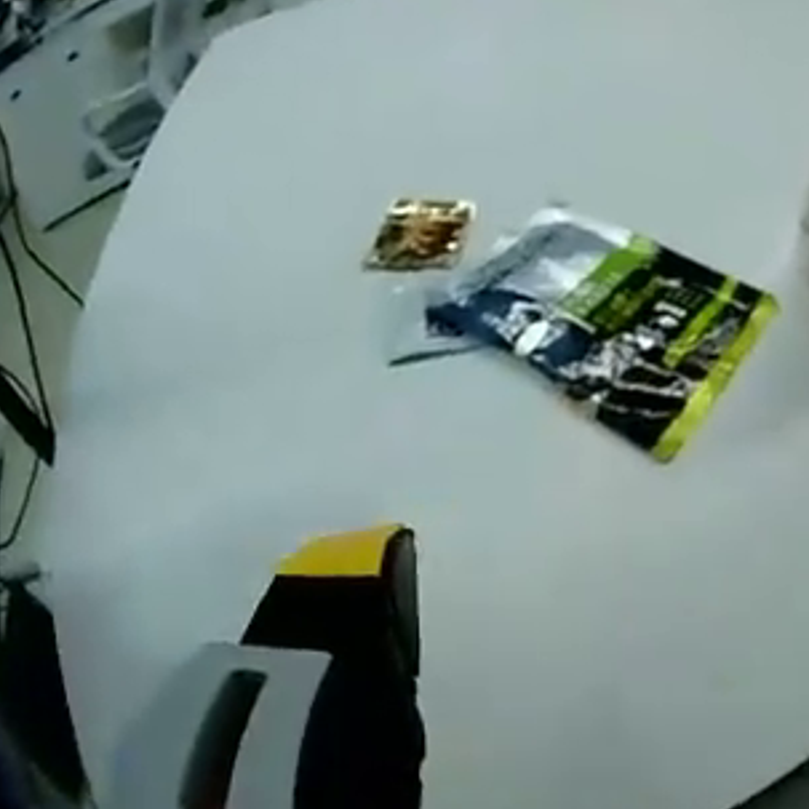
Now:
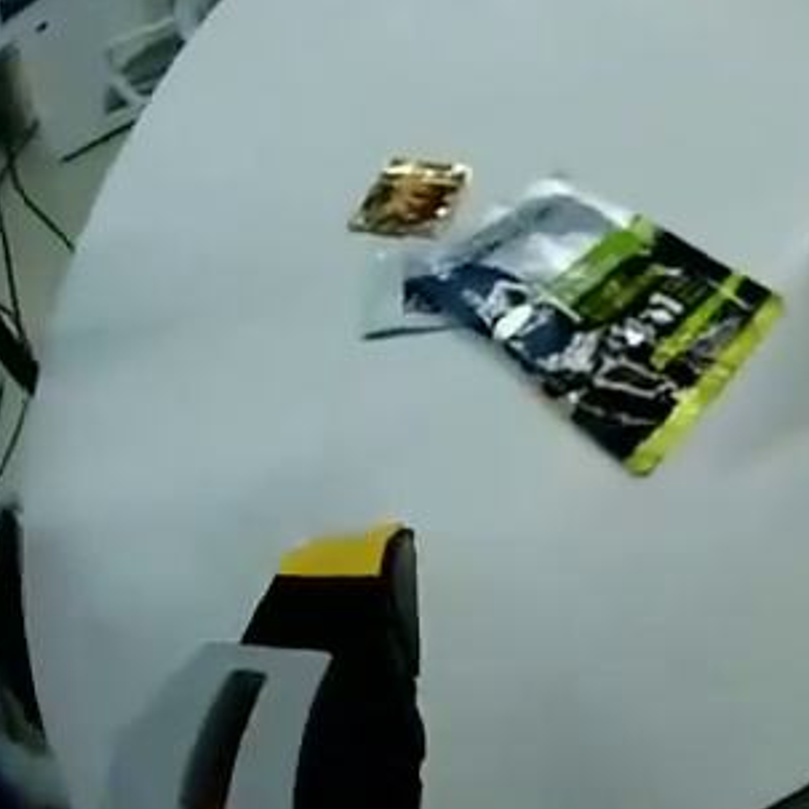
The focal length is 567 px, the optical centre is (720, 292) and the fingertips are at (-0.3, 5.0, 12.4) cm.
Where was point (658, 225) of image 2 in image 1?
[655, 241]
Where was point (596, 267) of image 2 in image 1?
[602, 284]
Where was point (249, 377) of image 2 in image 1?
[278, 412]
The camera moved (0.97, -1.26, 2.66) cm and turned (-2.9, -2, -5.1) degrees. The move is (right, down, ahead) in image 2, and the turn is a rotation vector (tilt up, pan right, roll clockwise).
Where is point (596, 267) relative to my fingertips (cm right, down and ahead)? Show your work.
Same point in image 1: (602, 284)
Lens distortion: small
Corrected for the turn = (602, 284) rotated by (2.9, 2, 5.1) degrees = (625, 246)
Parallax in x = 625 - 596 = 29 px
Pixels from centre = 625 - 720 = -95 px
Depth = (focal length * move right - pixels from centre * move ahead) / parallax = (567 * 0.97 - (-95) * 2.66) / 29 = (549.99 - (-252.7)) / 29 = 802.69 / 29 = 27.7 cm
Right of the camera = (x - centre x) * depth / focal length = (596 - 720) * 27.7 / 567 = -6.1 cm
Down from the camera = (y - centre y) * depth / focal length = (267 - 292) * 27.7 / 567 = -1.2 cm
From the fingertips = (right, down, depth) - fingertips = (-6.1, -1.2, 27.7) - (-0.3, 5.0, 12.4) = (-5.8, -6.2, 15.3) cm
Between the fingers? no
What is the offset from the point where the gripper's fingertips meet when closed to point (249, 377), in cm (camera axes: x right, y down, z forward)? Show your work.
Same point in image 1: (278, 412)
Lens distortion: too large to triangulate
Depth by eye ≈ 19.7 cm
Right of the camera ≈ -22.4 cm
Down from the camera ≈ 4.0 cm
From the fingertips = (right, down, depth) - fingertips = (-22.4, 4.0, 19.7) - (-0.3, 5.0, 12.4) = (-22.1, -1.0, 7.3) cm
Between the fingers? no
